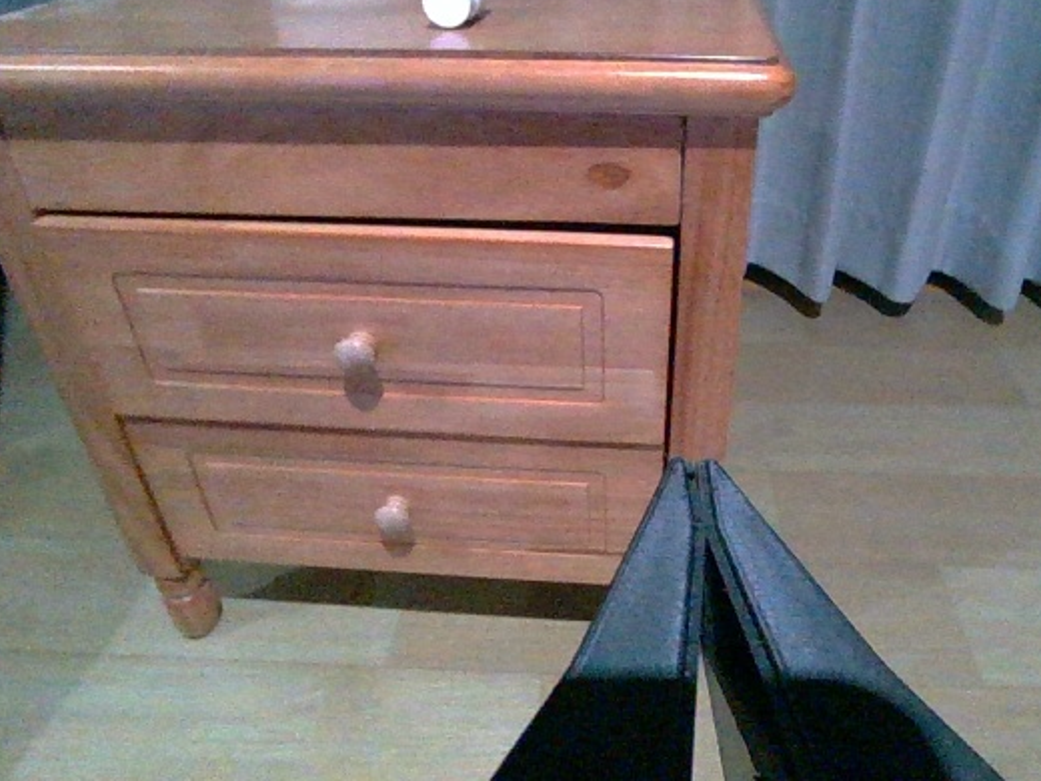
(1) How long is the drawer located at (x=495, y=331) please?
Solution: 37.3 centimeters
